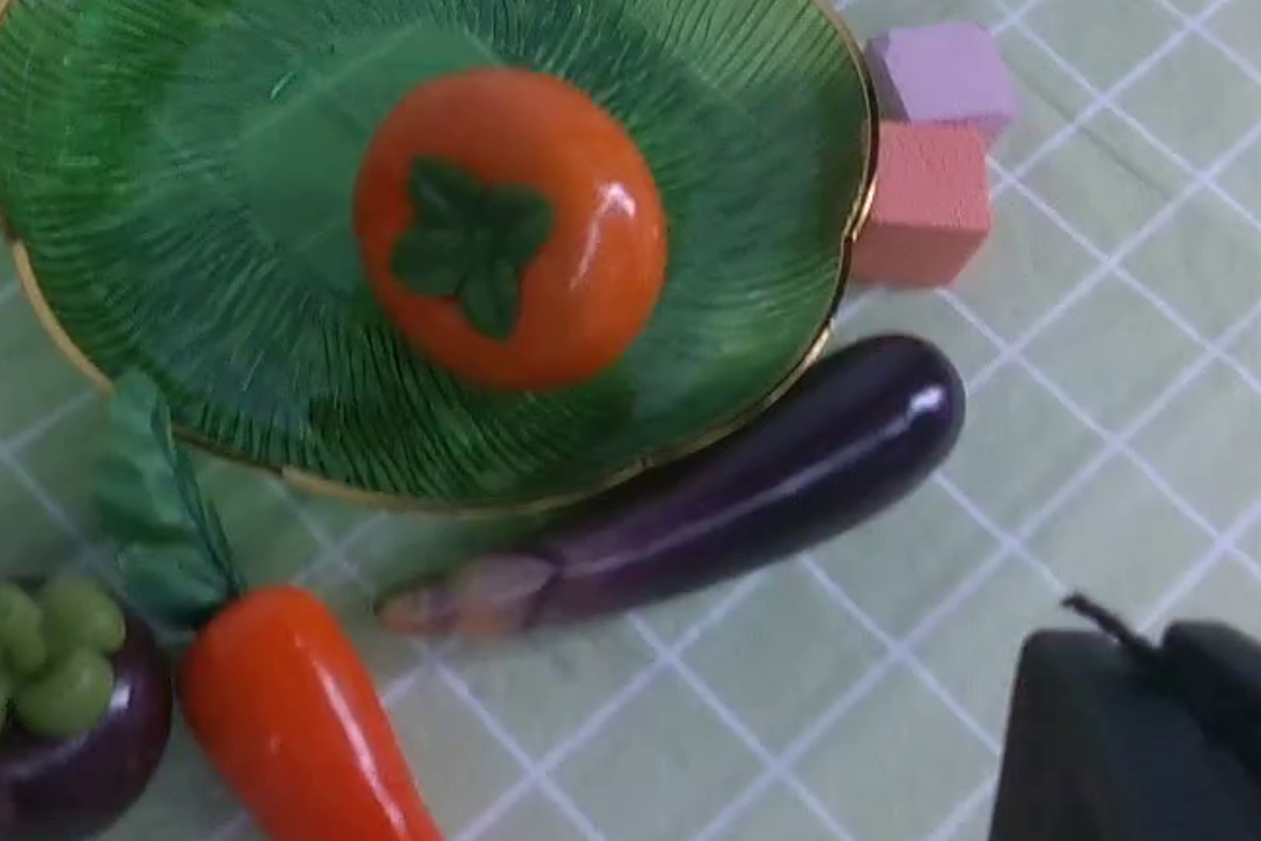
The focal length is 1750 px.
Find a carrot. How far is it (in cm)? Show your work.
Location: (276, 690)
Edge pixels: (202, 748), (358, 658)
Size in the image = sqrt((358 - 202)^2 + (748 - 658)^2) = 180 px
Actual size: about 4.0 cm
Distance from the camera = focal length * actual size / size in the image = 1750 * 4.0 / 180 = 38.9 cm
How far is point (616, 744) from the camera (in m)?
0.436
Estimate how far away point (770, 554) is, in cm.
42.9
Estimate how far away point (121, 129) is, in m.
0.480
